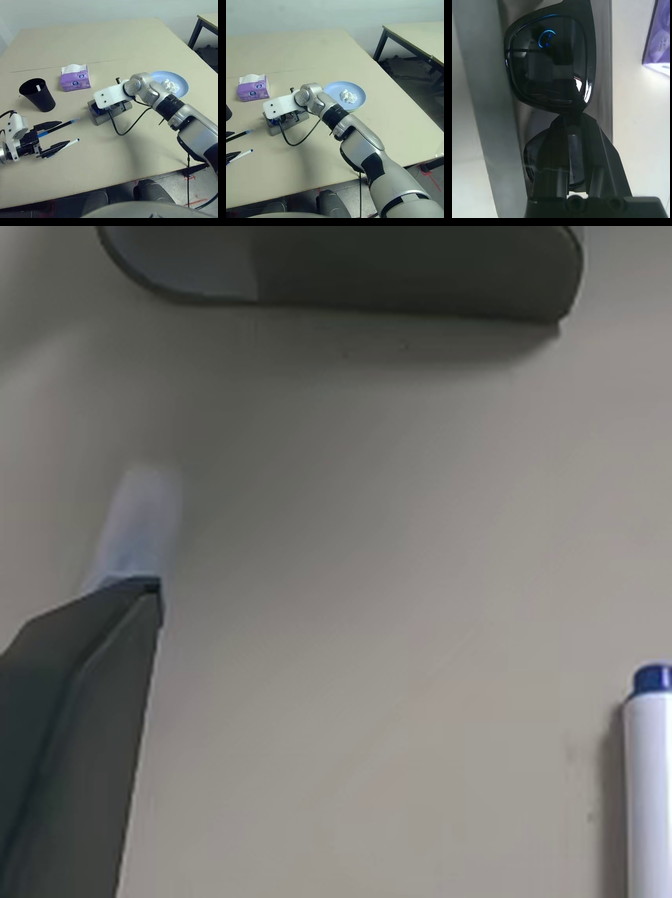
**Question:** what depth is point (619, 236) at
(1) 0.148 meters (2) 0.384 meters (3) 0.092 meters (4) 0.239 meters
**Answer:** 4

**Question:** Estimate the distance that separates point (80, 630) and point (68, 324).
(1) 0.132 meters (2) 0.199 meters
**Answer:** 1

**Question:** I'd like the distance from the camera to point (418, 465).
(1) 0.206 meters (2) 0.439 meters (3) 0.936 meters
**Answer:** 1

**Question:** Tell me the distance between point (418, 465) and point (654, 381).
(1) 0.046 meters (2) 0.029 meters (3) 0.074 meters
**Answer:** 1

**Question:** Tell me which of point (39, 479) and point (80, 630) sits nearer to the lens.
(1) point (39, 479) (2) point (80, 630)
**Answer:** 2

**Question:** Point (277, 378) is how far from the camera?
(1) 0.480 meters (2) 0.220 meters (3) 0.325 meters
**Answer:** 2

